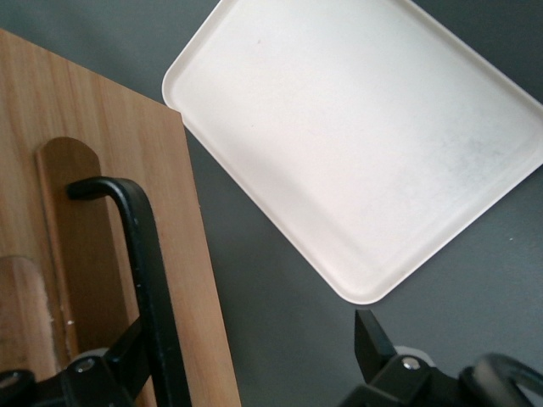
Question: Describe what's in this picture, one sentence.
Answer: A wrist-camera view of a grey surface with an empty off-white tray at the upper right, a light wooden object with a rounded strip at the left, and black gripper parts at the bottom.

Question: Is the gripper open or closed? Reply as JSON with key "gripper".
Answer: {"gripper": "open"}

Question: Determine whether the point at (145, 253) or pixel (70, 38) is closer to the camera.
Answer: the point at (145, 253)

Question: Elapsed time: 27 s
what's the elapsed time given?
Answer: 27 s

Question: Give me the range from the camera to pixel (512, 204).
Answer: 31.9 cm

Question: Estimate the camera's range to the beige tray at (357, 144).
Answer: 36.2 cm

